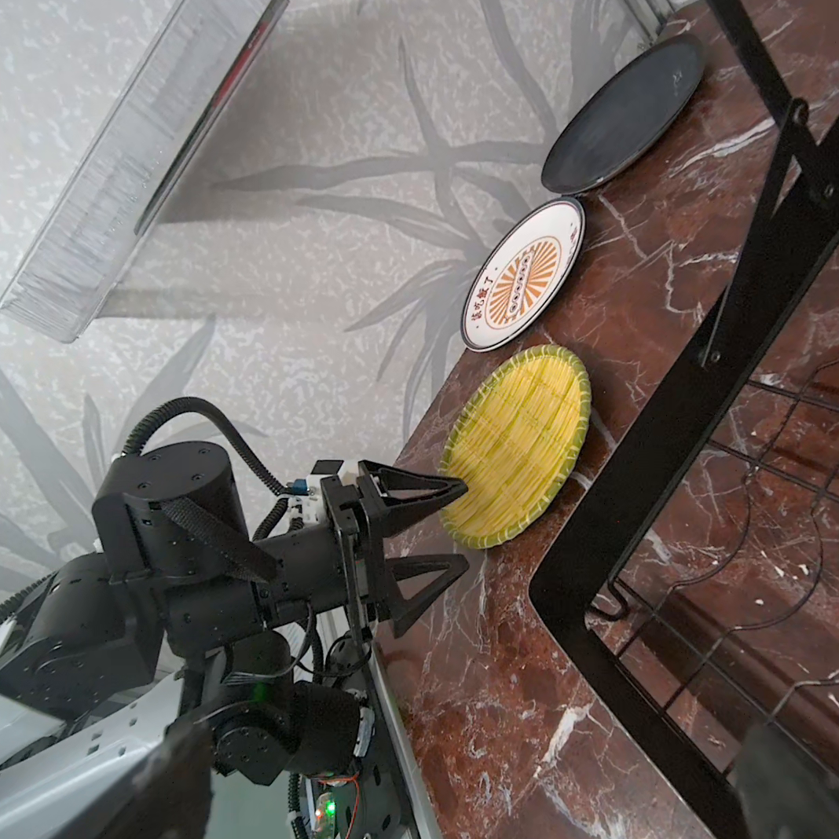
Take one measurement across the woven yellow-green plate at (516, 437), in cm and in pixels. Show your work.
Physical size: about 17.7 cm
Edge pixels: (454, 540), (571, 353)
Size in pixels = sqrt((571 - 454)^2 + (540 - 353)^2) = 221 px
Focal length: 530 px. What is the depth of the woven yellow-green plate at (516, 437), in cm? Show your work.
Depth = focal length * physical size / size in pixels = 530 * 17.7 / 221 = 42.4 cm
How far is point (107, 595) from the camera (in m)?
0.310
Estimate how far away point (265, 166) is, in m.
0.576
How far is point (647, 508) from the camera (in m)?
0.299
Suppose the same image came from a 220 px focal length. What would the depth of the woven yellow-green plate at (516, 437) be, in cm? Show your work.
Depth = focal length * physical size / size in pixels = 220 * 17.7 / 221 = 17.6 cm
